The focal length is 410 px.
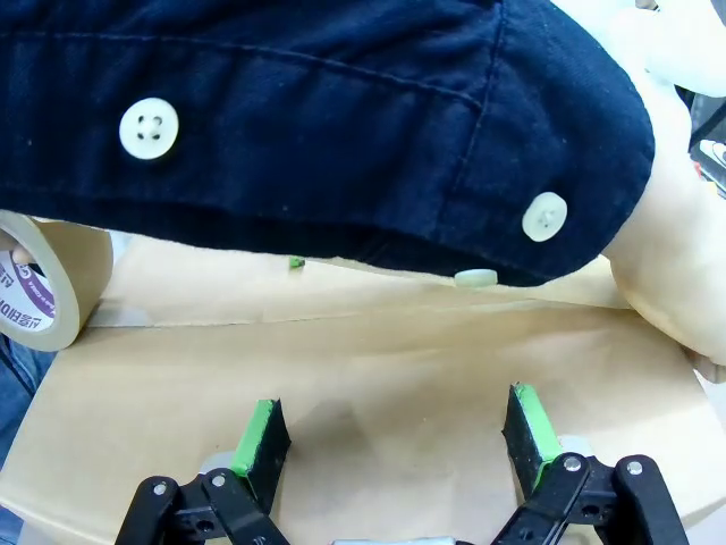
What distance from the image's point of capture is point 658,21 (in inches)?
15.84

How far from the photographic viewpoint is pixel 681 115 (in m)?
0.478

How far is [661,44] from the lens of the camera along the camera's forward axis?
413 mm

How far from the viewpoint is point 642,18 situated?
431 mm
